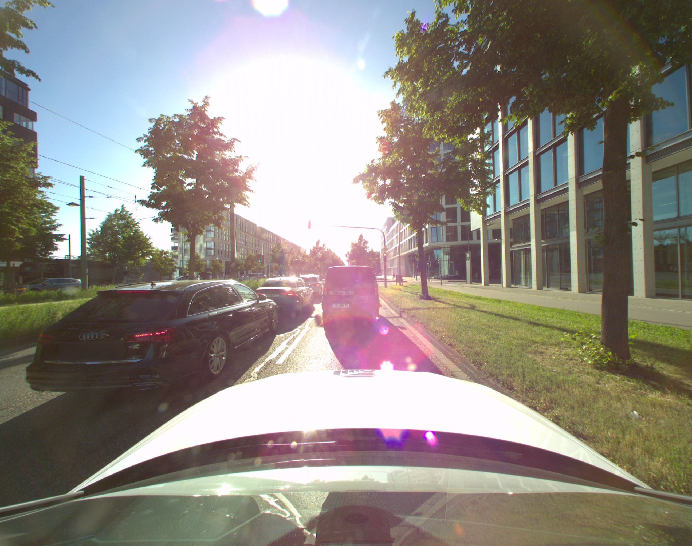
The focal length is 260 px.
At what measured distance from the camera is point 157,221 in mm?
13026

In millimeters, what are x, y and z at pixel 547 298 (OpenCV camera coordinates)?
(10906, 1472, 14347)

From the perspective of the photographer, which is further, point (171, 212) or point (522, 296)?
point (522, 296)

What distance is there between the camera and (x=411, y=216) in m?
13.4

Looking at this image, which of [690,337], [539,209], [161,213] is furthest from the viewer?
[539,209]

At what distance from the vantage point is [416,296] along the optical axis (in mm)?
14176

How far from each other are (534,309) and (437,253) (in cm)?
4530

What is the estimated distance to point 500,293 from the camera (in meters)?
18.3

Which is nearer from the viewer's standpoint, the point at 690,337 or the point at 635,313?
the point at 690,337

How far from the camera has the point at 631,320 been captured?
7694mm

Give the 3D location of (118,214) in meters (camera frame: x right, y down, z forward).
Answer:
(-30.91, -7.50, 34.50)

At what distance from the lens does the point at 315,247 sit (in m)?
69.3

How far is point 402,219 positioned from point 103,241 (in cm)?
3864

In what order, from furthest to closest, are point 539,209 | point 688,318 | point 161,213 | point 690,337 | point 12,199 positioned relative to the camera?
point 539,209 → point 12,199 → point 161,213 → point 688,318 → point 690,337

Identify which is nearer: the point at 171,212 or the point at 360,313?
the point at 360,313

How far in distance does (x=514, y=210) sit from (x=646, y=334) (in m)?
20.6

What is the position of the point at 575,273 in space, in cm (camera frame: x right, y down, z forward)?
(1465, 15, 1689)

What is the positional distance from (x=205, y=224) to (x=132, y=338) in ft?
45.6

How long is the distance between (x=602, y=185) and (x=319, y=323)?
266 inches

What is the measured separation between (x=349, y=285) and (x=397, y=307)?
3.70m

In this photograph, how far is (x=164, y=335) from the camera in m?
3.15

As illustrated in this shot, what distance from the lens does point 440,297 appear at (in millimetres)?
14861

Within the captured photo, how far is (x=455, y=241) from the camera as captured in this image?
158 ft
